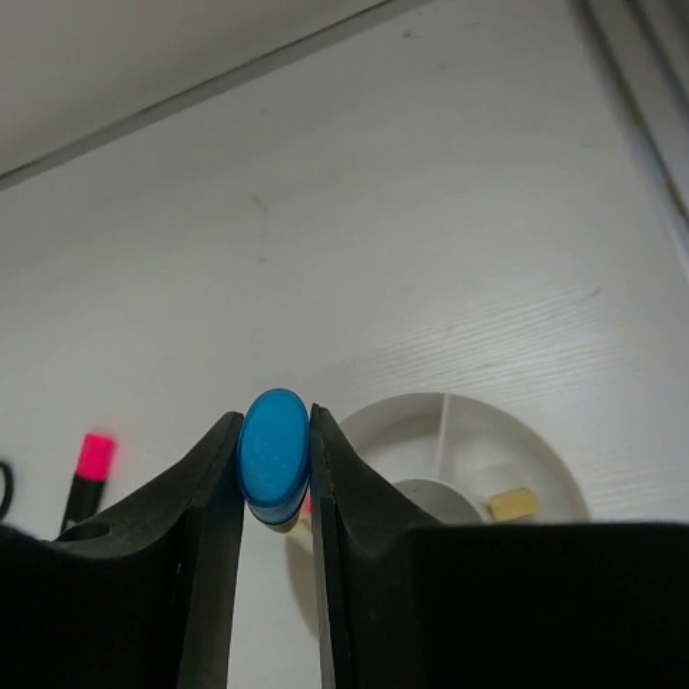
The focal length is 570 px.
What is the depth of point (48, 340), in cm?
50.1
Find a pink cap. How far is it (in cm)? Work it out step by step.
Pixel: (99, 448)
Edges: (90, 480), (101, 435)
Size in pixels = √((101 − 90)² + (480 − 435)²) = 46 px
Actual size ≈ 3.5 cm
Distance = focal length × actual size / size in pixels = 570 × 3.5 / 46 = 43.4 cm
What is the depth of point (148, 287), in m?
0.477
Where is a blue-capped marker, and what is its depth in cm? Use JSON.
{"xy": [274, 429], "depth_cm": 12.0}
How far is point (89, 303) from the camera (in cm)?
49.4
